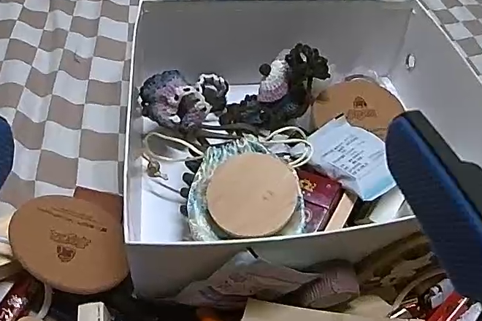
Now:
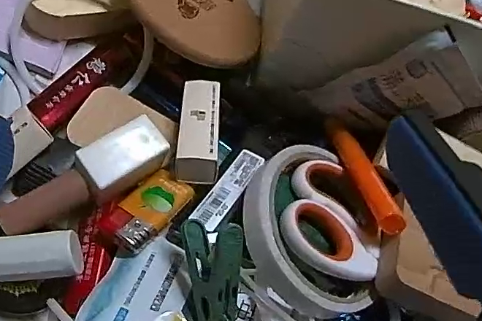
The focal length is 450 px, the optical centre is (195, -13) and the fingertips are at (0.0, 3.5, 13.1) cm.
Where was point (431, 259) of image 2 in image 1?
out of view
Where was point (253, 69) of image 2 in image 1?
[130, 284]
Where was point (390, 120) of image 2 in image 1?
[245, 302]
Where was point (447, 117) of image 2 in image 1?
[289, 292]
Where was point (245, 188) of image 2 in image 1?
out of view
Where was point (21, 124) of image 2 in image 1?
out of view
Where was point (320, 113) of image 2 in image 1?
[190, 306]
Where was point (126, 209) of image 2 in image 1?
out of view
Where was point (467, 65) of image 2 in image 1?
[278, 266]
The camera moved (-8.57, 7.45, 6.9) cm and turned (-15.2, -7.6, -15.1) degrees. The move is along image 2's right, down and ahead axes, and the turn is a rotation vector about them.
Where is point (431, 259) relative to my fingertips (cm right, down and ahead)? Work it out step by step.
In image 1: out of view, so can't triangulate
Estimated depth ≈ 15.7 cm
Right of the camera ≈ 10.8 cm
Down from the camera ≈ 12.5 cm
Offset = (right, down, depth) − fingertips = (10.8, 12.5, 15.7) − (0.0, 3.5, 13.1) = (10.8, 9.0, 2.6) cm
Would the fingertips close on that exact spot? no
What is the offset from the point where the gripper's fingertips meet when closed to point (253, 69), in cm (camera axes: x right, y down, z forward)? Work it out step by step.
In image 1: (130, 284)
Lens distortion: too large to triangulate
Estimated depth ≈ 25.7 cm
Right of the camera = (x − centre x) × depth / focal length = (253 − 195) × 25.7 / 450 = 3.3 cm
Down from the camera = (y − centre y) × depth / focal length = (69 − (-13)) × 25.7 / 450 = 4.7 cm
Offset = (right, down, depth) − fingertips = (3.3, 4.7, 25.7) − (0.0, 3.5, 13.1) = (3.3, 1.2, 12.6) cm
Would the fingertips close on that exact spot? no
